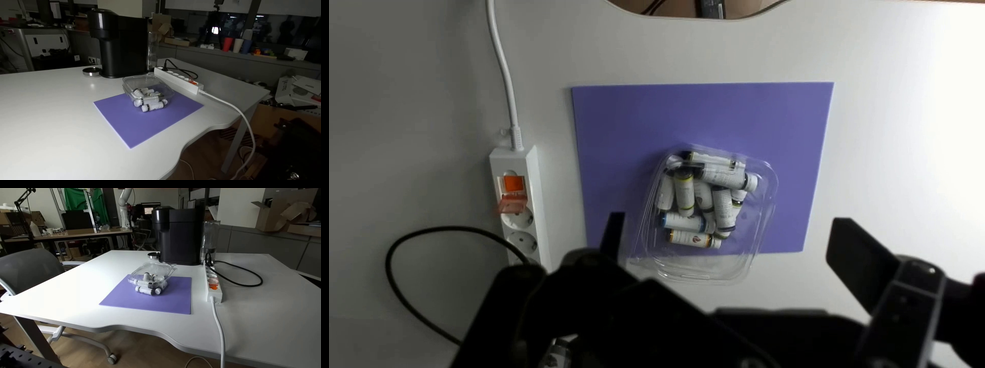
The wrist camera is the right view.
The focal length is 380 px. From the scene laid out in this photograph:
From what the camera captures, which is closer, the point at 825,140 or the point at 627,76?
the point at 627,76

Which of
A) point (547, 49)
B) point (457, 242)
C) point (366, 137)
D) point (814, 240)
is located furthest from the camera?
point (814, 240)

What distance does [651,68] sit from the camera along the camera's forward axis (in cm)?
45.4

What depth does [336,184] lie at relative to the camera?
0.494m

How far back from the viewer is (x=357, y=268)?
55.2 centimetres

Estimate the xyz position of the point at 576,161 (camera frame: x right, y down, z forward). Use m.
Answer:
(-0.110, -0.033, 0.501)

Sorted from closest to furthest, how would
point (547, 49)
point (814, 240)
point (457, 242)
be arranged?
point (547, 49) < point (457, 242) < point (814, 240)

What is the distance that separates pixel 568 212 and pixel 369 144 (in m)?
0.260

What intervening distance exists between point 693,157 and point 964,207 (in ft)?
1.422

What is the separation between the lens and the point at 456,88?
0.450m

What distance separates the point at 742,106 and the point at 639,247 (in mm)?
253

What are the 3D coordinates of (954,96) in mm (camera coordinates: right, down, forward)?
(386, -118, 491)

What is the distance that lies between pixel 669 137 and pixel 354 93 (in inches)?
14.98

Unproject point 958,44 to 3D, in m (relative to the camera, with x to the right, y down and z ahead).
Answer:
(0.367, -0.175, 0.462)

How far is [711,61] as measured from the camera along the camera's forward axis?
45.4cm

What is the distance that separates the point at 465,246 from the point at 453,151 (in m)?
0.149

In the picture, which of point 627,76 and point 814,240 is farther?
point 814,240

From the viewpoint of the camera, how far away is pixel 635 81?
46.0 centimetres

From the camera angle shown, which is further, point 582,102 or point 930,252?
point 930,252

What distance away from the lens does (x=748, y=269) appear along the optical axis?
599 millimetres

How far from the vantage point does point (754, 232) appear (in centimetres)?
56.4

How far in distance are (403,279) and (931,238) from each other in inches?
32.08

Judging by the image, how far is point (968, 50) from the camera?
0.466 meters
